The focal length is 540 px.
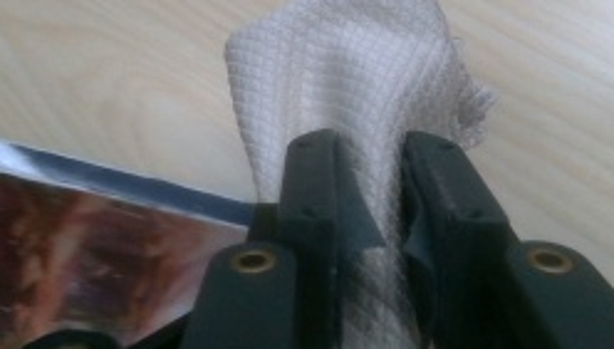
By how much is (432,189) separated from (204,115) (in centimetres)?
12.6

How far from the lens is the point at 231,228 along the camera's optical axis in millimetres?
166

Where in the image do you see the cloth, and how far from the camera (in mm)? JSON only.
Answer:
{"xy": [352, 75], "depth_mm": 123}

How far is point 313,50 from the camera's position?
135mm

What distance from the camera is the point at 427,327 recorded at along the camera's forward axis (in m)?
0.084

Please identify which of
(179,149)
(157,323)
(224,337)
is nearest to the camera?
(224,337)

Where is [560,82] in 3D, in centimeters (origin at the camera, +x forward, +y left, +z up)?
(19.2, -9.3, 3.4)

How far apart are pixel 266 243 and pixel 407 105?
0.179 feet

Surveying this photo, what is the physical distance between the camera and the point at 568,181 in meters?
0.175

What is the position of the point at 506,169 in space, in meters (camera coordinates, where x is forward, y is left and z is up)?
(0.179, -0.067, 0.002)

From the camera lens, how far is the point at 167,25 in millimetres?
220

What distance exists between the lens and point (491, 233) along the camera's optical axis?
0.076m

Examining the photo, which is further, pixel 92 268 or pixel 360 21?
pixel 92 268

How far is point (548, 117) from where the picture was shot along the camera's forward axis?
7.34 inches

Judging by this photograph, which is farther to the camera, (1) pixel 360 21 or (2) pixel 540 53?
(2) pixel 540 53

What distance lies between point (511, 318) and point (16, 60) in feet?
0.717

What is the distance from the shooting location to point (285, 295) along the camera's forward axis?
0.216ft

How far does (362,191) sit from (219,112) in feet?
0.358
